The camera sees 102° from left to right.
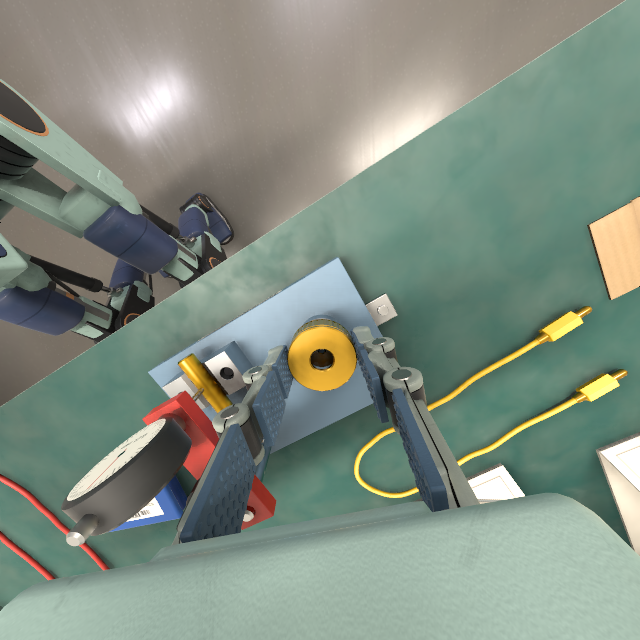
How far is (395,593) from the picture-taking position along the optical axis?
31mm

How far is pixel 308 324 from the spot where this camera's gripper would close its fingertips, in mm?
30

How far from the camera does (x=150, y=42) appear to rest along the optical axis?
2.705ft

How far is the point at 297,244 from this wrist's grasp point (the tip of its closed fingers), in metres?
0.111

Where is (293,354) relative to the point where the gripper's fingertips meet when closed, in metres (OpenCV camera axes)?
(-0.019, -0.006, 0.006)

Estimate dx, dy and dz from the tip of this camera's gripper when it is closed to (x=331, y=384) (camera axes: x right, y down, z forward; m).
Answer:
(0.007, 0.016, 0.012)

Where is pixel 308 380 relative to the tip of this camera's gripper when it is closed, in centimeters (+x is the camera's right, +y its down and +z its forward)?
(-0.9, 1.3, 1.1)

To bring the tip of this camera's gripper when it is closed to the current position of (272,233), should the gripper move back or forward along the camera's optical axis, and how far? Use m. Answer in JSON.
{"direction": "forward", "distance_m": 0.052}

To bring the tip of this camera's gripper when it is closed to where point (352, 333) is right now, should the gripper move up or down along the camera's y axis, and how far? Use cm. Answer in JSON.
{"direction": "up", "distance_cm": 2.0}

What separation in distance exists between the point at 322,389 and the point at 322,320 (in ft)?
0.160

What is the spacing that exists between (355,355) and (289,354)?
0.045 metres

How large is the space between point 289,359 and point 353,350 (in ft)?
0.144

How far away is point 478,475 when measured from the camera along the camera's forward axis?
0.935 feet

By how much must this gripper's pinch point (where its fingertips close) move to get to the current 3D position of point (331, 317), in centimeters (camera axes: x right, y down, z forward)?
(0.8, -3.1, 4.6)

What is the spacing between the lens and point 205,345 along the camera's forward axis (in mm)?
226

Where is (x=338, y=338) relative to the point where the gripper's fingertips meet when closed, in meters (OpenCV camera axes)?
(0.011, -0.017, 0.003)

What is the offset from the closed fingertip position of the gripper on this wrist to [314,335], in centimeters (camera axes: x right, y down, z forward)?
(-0.5, -1.9, 0.2)

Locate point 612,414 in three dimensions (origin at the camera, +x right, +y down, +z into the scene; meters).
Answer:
(0.302, 0.098, 0.265)

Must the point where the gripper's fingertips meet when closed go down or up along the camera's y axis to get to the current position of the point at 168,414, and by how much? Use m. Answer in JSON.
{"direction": "down", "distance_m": 0.030}

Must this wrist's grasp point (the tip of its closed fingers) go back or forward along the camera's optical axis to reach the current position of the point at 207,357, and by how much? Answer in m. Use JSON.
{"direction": "forward", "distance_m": 0.052}
